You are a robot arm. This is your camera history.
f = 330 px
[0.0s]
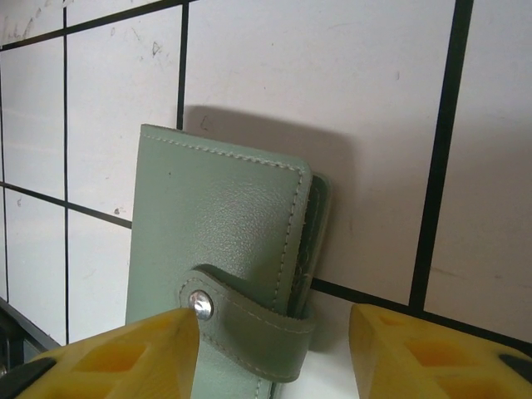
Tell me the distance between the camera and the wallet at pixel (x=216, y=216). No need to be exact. ~10 cm
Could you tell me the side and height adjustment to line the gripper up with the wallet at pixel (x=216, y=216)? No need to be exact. left: 2 cm / up: 2 cm
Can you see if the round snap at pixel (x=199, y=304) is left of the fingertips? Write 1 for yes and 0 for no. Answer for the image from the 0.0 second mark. 1
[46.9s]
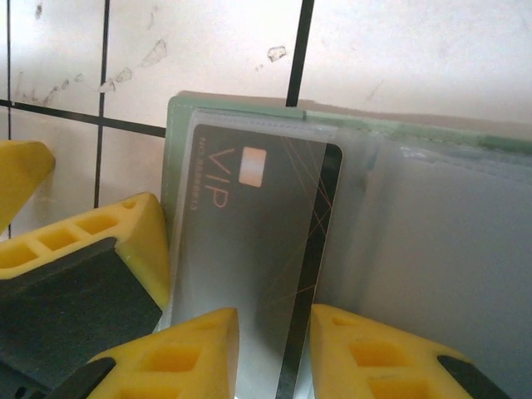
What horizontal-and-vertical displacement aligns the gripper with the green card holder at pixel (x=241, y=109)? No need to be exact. left: 1 cm / up: 5 cm
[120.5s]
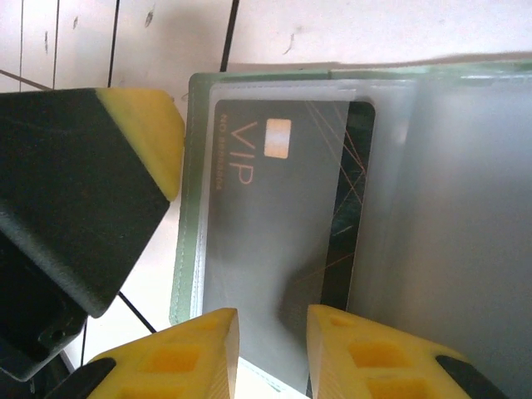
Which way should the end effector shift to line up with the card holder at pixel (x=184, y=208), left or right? left
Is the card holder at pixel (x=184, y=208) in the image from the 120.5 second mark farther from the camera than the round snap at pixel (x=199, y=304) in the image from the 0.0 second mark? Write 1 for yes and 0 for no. 1
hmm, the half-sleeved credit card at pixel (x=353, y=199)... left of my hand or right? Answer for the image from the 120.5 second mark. right
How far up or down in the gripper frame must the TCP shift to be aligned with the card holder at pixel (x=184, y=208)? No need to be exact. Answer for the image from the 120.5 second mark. up: 1 cm
